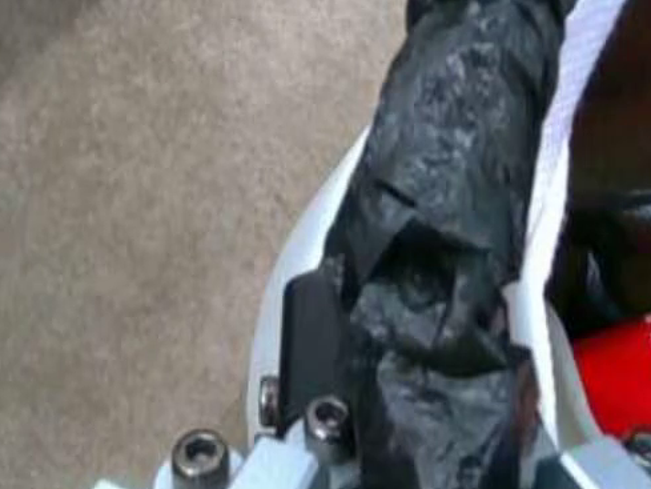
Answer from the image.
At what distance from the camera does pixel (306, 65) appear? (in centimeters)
Looks like 58.8 cm.
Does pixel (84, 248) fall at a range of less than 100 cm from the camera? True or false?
true
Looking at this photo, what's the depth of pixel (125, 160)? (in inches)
Roughly 19.8 in from the viewpoint.
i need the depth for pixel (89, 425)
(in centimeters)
About 42.2 cm from the camera.
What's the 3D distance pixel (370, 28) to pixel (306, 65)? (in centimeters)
roughly 7.9 cm
